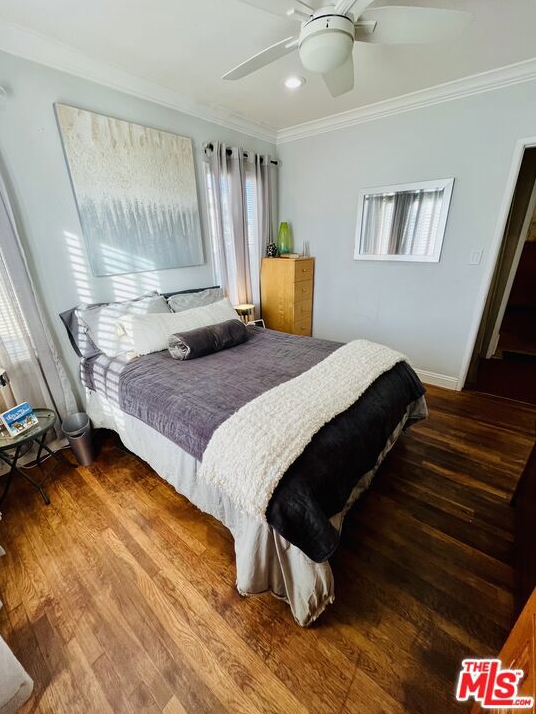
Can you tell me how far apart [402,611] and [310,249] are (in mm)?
3323

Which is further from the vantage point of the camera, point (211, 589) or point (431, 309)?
point (431, 309)

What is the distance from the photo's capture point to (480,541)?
4.84 ft

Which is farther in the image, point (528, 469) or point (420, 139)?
point (420, 139)

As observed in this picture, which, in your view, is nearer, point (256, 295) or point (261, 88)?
point (261, 88)

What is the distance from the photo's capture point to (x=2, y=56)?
1.66 m

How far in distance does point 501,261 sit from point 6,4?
162 inches

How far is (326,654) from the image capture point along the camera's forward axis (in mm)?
1090

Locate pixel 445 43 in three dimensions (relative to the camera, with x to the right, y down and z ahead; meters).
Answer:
(1.10, -1.94, 1.82)

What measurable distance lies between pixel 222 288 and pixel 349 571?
2623 millimetres

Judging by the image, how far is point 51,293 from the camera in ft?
6.65

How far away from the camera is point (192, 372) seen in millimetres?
1776

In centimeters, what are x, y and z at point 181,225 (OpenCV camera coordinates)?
(-78, -118, 266)

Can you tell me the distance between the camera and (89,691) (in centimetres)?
101

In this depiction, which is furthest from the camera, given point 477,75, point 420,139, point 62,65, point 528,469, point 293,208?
point 293,208

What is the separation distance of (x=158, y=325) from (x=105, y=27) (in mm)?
1686

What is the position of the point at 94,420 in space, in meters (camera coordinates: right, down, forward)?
(-1.28, 0.47, 2.18)

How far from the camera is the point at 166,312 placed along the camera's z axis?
2.38 metres

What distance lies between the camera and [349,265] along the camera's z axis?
130 inches

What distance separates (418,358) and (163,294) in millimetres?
2612

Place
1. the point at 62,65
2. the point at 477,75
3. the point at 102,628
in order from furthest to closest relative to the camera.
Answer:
the point at 477,75 → the point at 62,65 → the point at 102,628

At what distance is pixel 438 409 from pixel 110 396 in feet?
8.59

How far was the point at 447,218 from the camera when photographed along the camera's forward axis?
2.62 m
